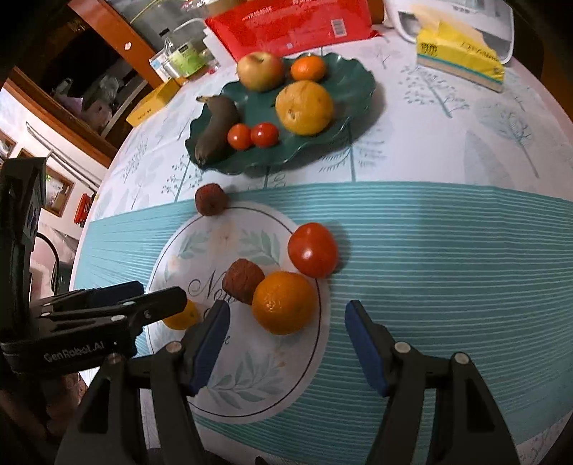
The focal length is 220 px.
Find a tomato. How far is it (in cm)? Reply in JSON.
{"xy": [312, 249], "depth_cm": 13.3}
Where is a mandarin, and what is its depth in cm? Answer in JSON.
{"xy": [284, 302], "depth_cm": 12.0}
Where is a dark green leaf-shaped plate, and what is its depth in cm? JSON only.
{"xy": [358, 85], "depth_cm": 18.3}
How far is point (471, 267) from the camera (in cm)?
11.3
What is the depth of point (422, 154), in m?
0.152
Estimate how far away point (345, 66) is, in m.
0.201
